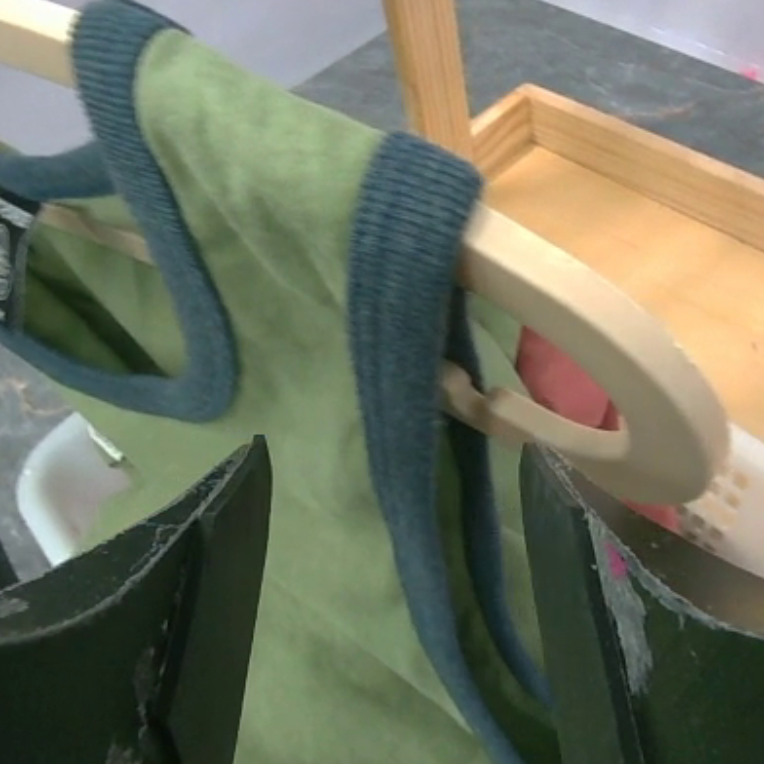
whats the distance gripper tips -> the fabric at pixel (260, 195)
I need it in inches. 2.3 inches
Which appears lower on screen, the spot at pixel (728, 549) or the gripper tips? the spot at pixel (728, 549)
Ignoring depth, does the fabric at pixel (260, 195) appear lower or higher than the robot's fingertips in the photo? higher
